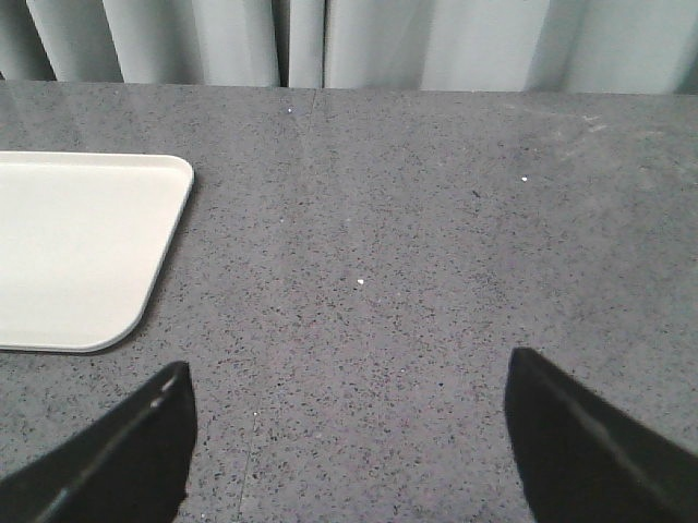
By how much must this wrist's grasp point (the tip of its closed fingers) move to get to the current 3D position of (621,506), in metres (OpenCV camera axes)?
(0.033, 0.001, -0.046)

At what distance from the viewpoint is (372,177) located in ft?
1.70

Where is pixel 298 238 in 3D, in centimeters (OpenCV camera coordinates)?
(-4.0, -0.9, 45.6)

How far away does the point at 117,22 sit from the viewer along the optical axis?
605 millimetres

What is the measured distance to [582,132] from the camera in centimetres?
57.1

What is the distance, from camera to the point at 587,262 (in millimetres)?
437

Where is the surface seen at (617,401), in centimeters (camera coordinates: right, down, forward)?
(17.5, 9.8, 34.9)

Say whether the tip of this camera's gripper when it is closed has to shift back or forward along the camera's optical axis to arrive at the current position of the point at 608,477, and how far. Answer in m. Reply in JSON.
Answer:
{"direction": "back", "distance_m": 0.042}

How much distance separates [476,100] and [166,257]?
0.39 metres

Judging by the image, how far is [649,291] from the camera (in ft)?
1.36

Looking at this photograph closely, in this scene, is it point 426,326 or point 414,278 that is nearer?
point 426,326

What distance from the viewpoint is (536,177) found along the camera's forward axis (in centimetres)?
51.7

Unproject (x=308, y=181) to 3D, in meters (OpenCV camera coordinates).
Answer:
(-0.036, -0.065, 0.512)

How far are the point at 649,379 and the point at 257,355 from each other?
264 mm

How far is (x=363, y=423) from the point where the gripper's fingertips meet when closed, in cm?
23.5

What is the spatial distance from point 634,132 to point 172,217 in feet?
1.56

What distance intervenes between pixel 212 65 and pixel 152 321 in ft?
1.23

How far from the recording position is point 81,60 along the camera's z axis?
65.4 cm

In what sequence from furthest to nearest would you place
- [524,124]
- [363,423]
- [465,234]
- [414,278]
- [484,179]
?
[524,124] → [484,179] → [465,234] → [414,278] → [363,423]

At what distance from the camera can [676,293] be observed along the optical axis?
41.4 cm

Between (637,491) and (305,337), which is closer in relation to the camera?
(637,491)

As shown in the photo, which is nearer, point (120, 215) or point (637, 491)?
point (637, 491)

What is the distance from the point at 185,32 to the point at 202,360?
0.43 meters

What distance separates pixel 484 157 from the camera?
54.0cm

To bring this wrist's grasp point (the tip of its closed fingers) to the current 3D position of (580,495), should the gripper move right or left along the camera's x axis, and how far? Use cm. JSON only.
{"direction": "right", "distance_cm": 3.3}

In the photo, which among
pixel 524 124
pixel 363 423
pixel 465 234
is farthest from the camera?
pixel 524 124

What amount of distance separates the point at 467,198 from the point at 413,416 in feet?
0.74
